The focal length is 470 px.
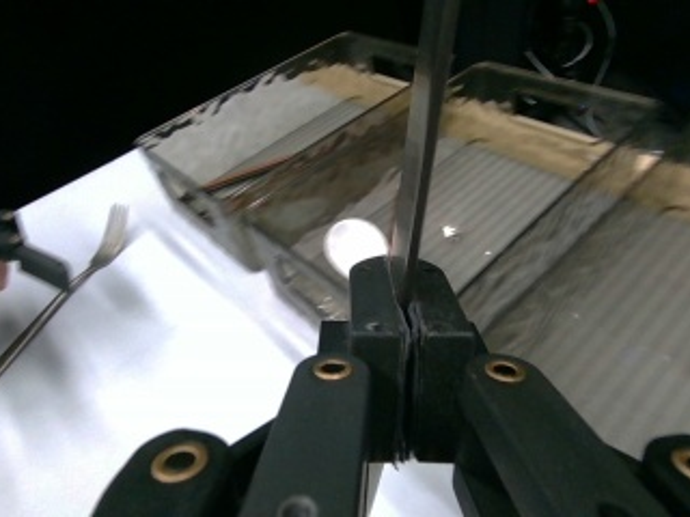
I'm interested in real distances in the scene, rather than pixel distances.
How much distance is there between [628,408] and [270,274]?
233mm

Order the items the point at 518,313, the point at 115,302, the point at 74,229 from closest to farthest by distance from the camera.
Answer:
the point at 518,313 < the point at 115,302 < the point at 74,229

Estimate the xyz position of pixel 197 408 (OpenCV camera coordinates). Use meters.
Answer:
(-0.095, 0.097, 0.302)

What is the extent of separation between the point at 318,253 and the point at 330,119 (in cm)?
21.7

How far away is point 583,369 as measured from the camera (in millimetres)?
272

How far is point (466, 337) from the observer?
76 millimetres

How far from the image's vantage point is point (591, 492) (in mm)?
48

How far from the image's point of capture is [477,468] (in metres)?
0.07

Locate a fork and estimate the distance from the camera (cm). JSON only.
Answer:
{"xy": [50, 309], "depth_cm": 39.1}

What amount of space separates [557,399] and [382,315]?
0.03m

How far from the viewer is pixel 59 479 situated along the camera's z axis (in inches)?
11.19

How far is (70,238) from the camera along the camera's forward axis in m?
0.46

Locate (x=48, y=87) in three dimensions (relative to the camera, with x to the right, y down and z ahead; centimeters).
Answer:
(-41.9, -24.2, 65.7)

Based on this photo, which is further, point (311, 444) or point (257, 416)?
point (257, 416)

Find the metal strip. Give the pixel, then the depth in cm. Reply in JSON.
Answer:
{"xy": [428, 130], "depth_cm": 7.7}

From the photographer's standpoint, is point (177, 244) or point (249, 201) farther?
point (177, 244)

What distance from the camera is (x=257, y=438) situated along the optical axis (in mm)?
66

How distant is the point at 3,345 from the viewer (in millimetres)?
374

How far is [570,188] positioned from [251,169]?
0.31m

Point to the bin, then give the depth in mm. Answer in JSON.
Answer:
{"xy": [665, 268], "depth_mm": 313}
